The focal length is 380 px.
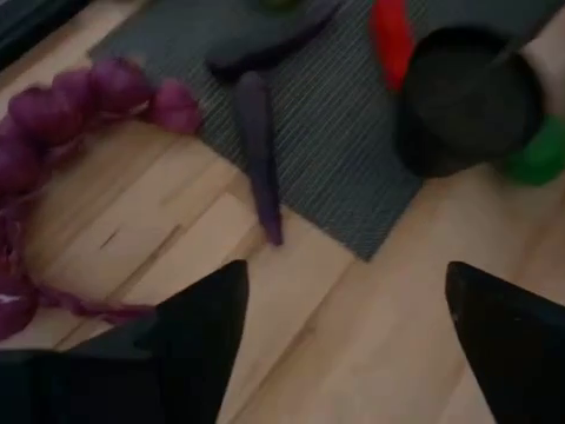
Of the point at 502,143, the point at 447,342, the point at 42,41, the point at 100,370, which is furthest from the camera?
the point at 42,41

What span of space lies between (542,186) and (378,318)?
0.23 meters

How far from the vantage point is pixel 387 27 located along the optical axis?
0.40 meters

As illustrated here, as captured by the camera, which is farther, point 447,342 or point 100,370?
point 447,342

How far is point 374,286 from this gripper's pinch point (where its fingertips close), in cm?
25.3

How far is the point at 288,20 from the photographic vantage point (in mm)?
424

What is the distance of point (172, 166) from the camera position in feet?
1.24

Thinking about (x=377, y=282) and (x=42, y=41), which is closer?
(x=377, y=282)

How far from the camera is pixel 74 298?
1.118 feet

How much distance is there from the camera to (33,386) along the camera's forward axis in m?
0.04

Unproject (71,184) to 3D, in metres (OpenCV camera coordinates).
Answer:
(-0.195, -0.026, 0.371)

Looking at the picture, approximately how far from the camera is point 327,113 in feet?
1.29

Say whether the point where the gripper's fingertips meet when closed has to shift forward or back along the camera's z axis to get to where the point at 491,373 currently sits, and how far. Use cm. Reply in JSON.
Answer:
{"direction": "back", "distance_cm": 2.7}

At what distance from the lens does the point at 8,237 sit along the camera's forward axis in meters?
0.30

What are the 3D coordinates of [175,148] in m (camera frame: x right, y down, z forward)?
(-0.102, -0.061, 0.381)

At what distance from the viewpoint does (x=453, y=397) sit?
323mm

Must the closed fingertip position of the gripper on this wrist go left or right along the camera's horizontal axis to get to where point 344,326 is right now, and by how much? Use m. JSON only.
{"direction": "right", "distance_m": 0.035}

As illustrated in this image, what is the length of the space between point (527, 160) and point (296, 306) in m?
0.26

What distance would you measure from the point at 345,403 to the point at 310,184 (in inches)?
7.89

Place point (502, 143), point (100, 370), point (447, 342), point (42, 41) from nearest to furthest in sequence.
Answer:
1. point (100, 370)
2. point (502, 143)
3. point (447, 342)
4. point (42, 41)

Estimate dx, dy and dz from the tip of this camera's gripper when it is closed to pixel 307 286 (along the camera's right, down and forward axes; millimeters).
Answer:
(3, 48, 239)

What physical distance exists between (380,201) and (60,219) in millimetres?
297

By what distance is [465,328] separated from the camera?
3.60 inches

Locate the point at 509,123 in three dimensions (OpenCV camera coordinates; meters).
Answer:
(0.187, -0.073, 0.297)

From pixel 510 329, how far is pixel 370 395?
0.29 meters

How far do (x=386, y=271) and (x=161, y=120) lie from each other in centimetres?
24.9

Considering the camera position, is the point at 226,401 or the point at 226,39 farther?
the point at 226,39
